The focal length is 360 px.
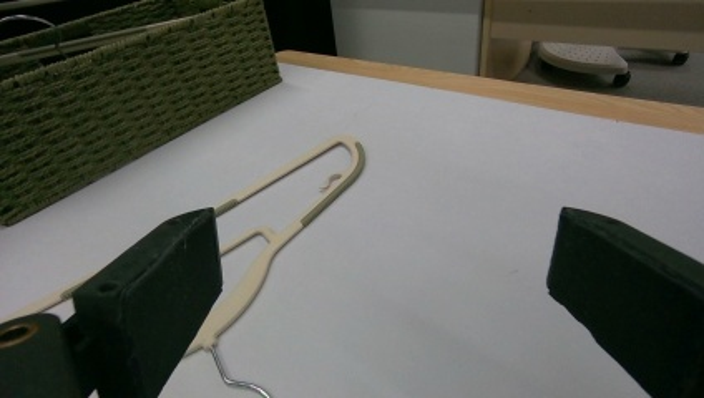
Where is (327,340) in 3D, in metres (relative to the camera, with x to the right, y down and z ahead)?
(-0.014, 0.085, 0.214)

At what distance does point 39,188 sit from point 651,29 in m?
1.496

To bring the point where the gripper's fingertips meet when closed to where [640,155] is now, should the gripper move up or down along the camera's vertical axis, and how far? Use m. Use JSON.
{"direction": "up", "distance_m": 0.043}

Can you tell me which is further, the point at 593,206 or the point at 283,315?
the point at 593,206

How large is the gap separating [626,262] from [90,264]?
356 mm

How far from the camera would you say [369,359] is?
7.96 inches

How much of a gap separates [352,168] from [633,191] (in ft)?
0.729

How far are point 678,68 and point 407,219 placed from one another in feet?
6.603

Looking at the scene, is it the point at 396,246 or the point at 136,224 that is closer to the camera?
the point at 396,246

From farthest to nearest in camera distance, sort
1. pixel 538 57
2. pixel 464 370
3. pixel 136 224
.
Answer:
pixel 538 57 → pixel 136 224 → pixel 464 370

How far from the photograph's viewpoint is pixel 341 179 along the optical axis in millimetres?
328

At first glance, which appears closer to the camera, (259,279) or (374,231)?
(259,279)

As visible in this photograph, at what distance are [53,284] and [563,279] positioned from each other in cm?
35.3

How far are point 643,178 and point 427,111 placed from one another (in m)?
0.208

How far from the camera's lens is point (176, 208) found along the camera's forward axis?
340mm

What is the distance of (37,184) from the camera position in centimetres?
36.0

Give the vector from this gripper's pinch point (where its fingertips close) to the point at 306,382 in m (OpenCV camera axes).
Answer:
(-0.034, 0.095, 0.085)

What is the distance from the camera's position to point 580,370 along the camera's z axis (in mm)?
180

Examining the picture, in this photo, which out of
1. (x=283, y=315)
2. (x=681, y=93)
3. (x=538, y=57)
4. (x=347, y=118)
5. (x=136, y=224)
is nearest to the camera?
(x=283, y=315)

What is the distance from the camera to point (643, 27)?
3.568 ft

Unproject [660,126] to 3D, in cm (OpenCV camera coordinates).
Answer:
(30.3, -7.0, 35.1)

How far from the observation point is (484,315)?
0.692 ft

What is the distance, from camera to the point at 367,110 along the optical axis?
0.432 metres

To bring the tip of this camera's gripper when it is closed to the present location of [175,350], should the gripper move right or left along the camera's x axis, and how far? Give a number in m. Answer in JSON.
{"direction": "left", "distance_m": 0.045}

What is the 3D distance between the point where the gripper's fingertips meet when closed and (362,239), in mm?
162

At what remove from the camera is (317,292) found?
0.242m

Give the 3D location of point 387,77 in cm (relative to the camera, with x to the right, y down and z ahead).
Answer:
(5.5, -18.3, 54.4)
